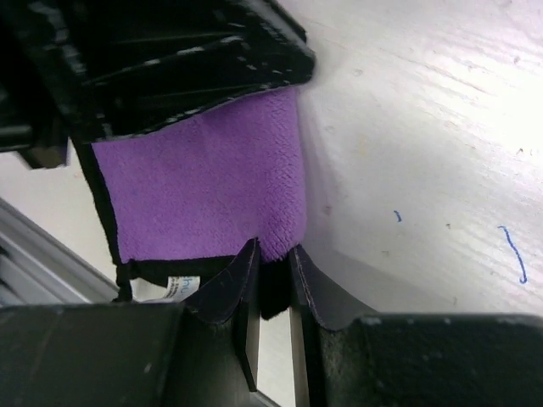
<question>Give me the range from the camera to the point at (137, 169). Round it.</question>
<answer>18 centimeters.</answer>
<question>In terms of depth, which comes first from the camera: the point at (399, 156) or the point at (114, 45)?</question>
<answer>The point at (114, 45).</answer>
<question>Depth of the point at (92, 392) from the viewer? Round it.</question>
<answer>3 centimeters.</answer>
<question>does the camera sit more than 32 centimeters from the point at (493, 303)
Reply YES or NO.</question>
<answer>NO.</answer>
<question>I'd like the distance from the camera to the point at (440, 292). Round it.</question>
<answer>14 centimeters.</answer>
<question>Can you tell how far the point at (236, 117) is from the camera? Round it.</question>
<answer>15 centimeters.</answer>
